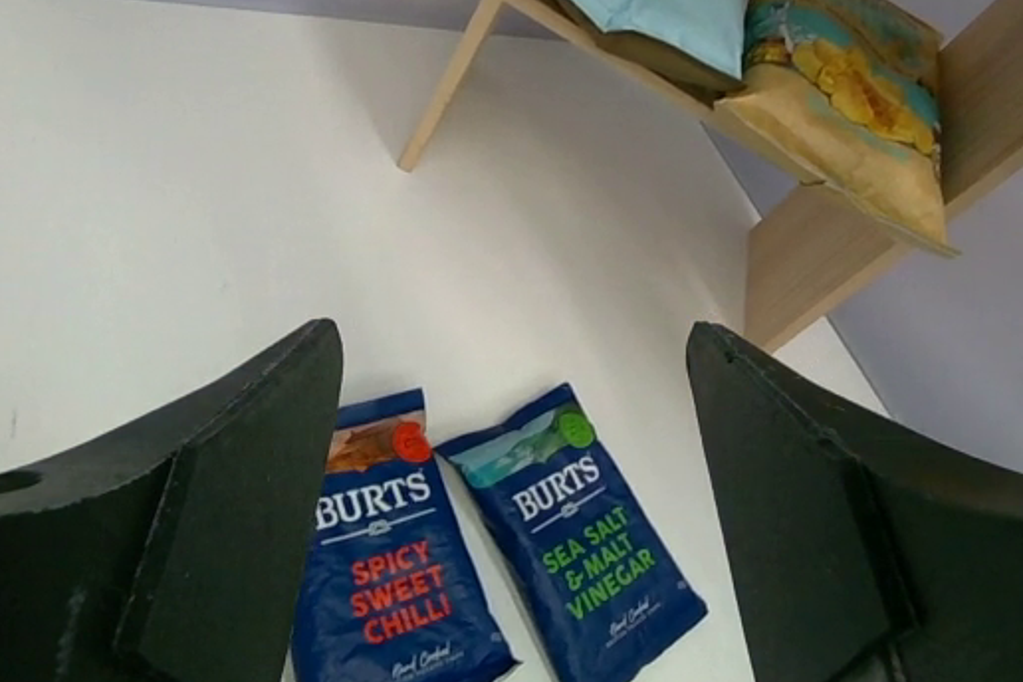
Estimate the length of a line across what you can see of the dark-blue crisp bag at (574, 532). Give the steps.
Physical span: about 18.9 cm
Opposite edges: (514, 414), (642, 667)
Span in pixels = sqrt((642 - 514)^2 + (667 - 414)^2) = 284 px
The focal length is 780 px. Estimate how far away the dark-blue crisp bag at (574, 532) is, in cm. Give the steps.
Distance = focal length * physical span / span in pixels = 780 * 18.9 / 284 = 51.9 cm
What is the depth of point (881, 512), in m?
0.07
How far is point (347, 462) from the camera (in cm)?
48.8
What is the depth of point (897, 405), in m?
0.89
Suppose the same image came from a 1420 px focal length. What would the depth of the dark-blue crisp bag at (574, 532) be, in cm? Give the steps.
Distance = focal length * physical span / span in pixels = 1420 * 18.9 / 284 = 94.5 cm
